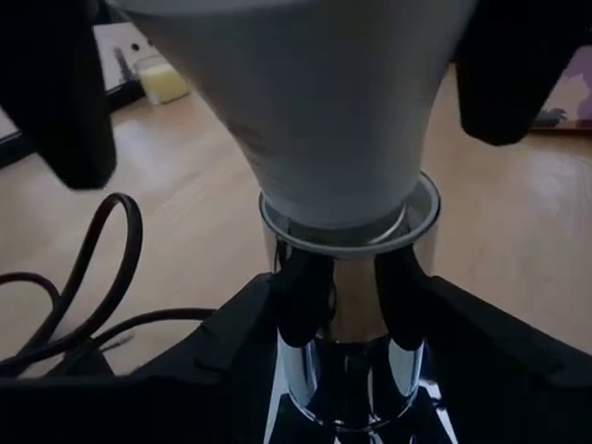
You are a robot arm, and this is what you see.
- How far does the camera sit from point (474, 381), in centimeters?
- About 7.5 cm.
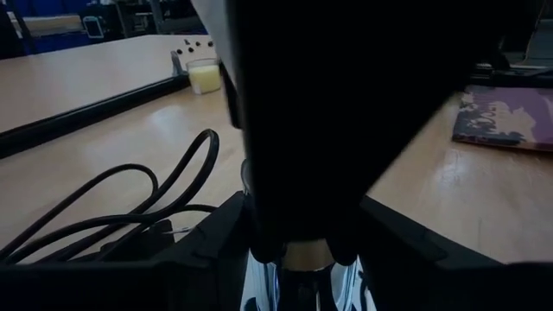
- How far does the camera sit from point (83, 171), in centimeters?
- About 25.3 cm.
